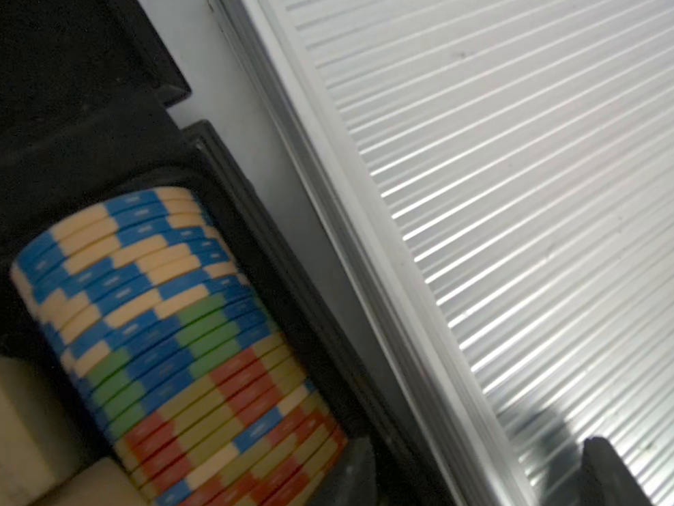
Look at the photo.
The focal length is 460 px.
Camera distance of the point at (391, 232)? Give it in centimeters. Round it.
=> It's roughly 9 centimeters from the lens.
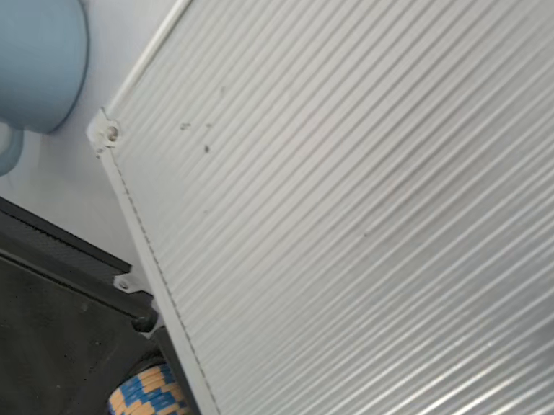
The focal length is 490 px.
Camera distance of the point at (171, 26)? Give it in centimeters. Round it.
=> It's roughly 22 centimeters from the lens.
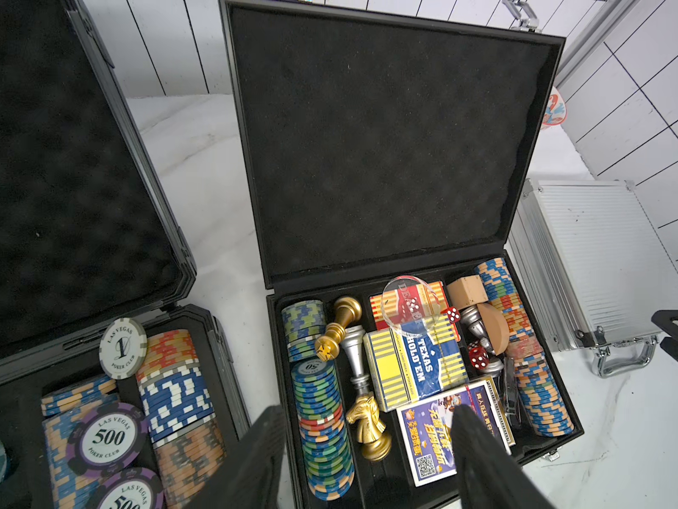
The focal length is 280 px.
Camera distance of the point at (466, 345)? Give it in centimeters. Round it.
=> It's roughly 30 centimeters from the lens.
